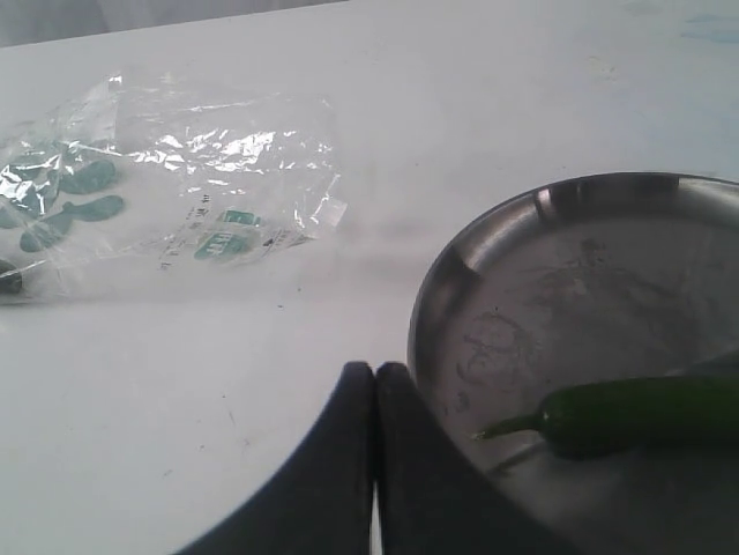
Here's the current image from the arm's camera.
From the camera's viewpoint, is the spot at pixel (532, 508) closer in than the spot at pixel (162, 343)? (Y/N)

Y

How much more depth does the spot at pixel (622, 35) have than the spot at pixel (122, 280), in inches?

About 7.2 inches

What is the true 3D distance from the spot at pixel (296, 475) to the spot at pixel (622, 35), in inches?

About 21.5 inches

